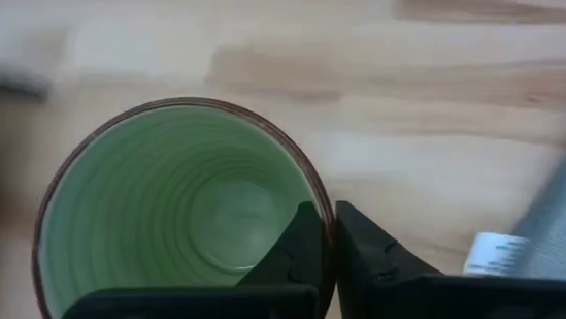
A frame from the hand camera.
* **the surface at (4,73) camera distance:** 0.233 m
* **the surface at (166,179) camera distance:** 0.145 m
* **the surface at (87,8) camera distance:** 0.272 m
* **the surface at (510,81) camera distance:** 0.176 m
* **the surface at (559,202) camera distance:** 0.153 m
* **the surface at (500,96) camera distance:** 0.177 m
